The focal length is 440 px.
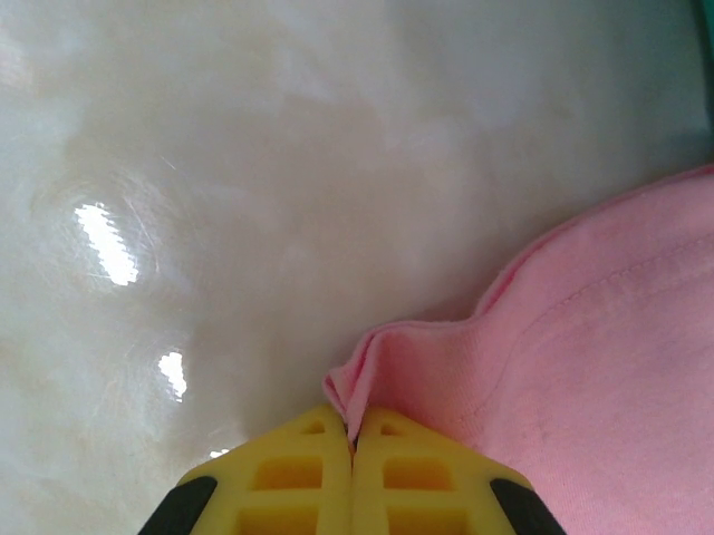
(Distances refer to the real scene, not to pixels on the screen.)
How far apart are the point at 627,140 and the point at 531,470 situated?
0.076 m

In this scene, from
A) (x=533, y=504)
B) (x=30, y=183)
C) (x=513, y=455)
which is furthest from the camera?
(x=513, y=455)

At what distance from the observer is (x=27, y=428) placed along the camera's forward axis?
8.9cm

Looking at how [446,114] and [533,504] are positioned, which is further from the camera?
[446,114]

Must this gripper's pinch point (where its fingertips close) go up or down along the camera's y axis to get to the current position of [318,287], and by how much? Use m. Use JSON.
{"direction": "up", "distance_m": 0.031}

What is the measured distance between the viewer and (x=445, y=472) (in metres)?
0.069

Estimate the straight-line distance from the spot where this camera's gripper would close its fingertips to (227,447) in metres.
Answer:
0.027

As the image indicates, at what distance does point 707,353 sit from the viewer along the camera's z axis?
0.314 ft

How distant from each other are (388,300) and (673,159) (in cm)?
6.6

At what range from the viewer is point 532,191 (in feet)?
0.290

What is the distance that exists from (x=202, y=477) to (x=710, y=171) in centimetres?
11.0

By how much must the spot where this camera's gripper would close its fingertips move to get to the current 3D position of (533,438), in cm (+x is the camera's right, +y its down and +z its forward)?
(4.2, 0.4, 0.7)

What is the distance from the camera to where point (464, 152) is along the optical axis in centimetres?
8.6

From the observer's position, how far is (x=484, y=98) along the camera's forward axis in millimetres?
84

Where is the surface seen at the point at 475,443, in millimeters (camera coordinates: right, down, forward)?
(27, 37, 95)

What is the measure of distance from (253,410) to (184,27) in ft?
0.245

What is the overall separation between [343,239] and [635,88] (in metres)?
0.065

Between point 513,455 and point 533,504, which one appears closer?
point 533,504

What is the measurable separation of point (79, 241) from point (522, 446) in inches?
4.06

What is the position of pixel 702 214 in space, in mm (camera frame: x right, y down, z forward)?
(70, -11, 87)

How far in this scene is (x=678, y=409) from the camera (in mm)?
100

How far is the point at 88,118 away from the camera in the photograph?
0.078 metres

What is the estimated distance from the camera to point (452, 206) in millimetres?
88

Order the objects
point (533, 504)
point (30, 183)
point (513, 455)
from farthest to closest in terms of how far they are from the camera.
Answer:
point (513, 455) → point (30, 183) → point (533, 504)

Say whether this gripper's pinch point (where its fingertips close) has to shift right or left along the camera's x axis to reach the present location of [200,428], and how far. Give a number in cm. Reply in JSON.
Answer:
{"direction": "left", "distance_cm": 3.2}

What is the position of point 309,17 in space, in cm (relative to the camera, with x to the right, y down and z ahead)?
(-0.7, -4.5, 7.8)
